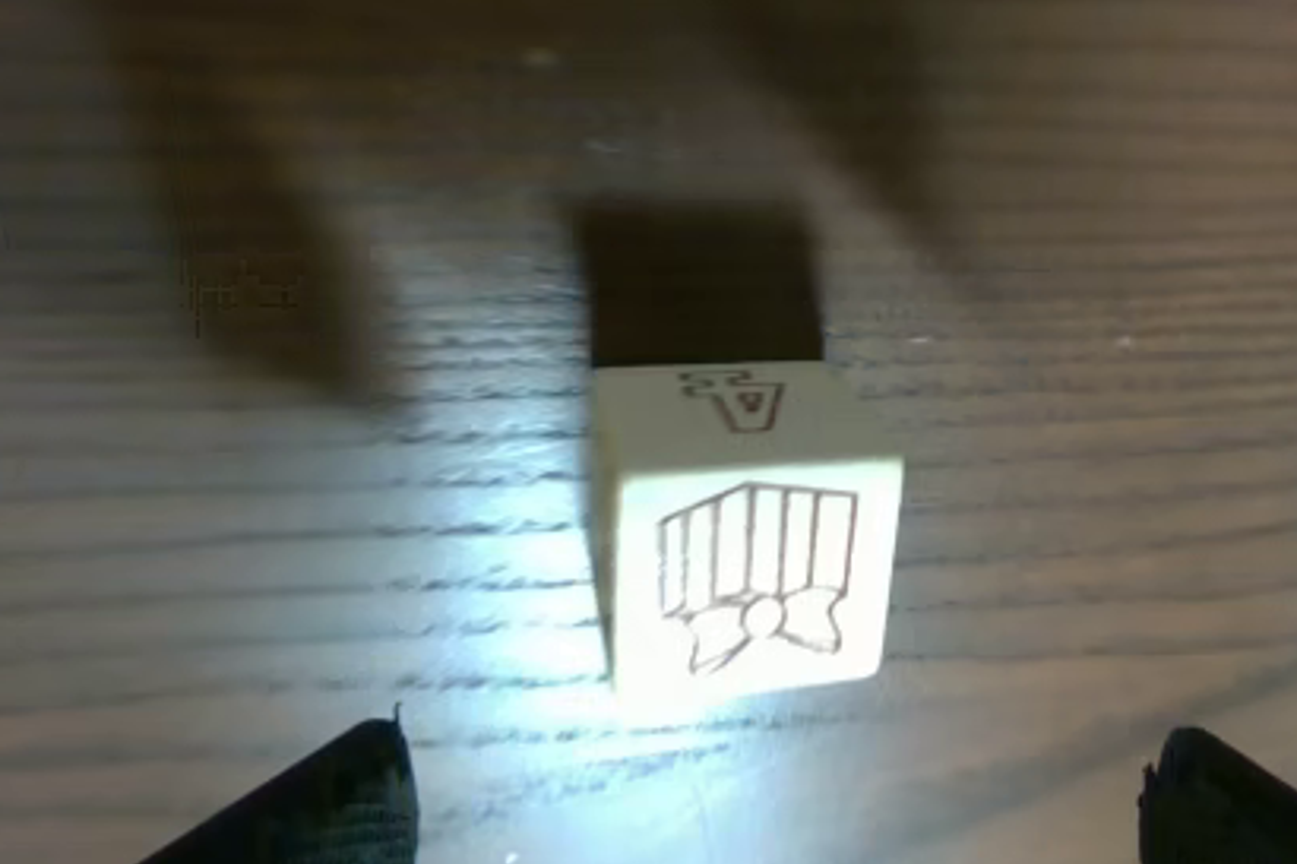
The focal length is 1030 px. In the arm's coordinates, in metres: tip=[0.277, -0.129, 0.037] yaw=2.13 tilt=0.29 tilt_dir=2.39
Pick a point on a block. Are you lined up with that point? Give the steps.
Block: pixel (744, 450)
Spot straight below the gripper: (724, 660)
Error right in the image ≈ 0.003 m
Error up in the image ≈ 0.024 m
Image right, in the arm's axes = (cos(yaw), sin(yaw)) = (cos(2.13), sin(2.13)) = (-0.531, 0.848)
Image up, in the arm's axes = (-sin(yaw), cos(yaw)) = (-0.848, -0.531)
Move = error right · image right + error up · image up = 0.003 · (-0.531, 0.848) + 0.024 · (-0.848, -0.531) = (-0.022, -0.010) m
Goal = tip + move = (0.277, -0.129) + (-0.022, -0.010) = (0.255, -0.139) m
Distance to move = √((-0.022)² + (-0.010)²) = 0.024 m
Lined up (within 0.02 m)? 0.024 ≥ 0.02, so no
